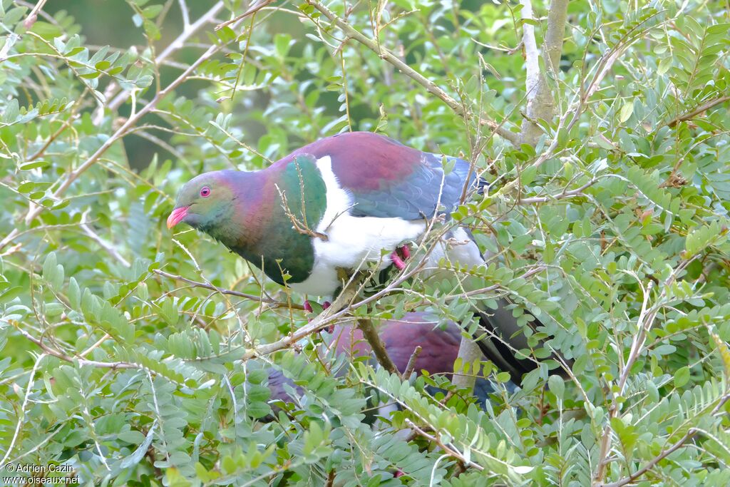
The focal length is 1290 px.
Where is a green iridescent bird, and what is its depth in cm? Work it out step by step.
Pixel: (342, 217)
Opposite edges: (187, 182), (480, 252)
Span in the image = √((480 − 187)² + (252 − 182)²) = 301 px
Physical span ≈ 35.0 cm
Distance from the camera = focal length × physical span / span in the image = 1290 × 35.0 / 301 = 150.0 cm
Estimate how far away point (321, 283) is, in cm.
150.6
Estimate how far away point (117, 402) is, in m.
1.259
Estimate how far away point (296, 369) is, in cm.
123.3
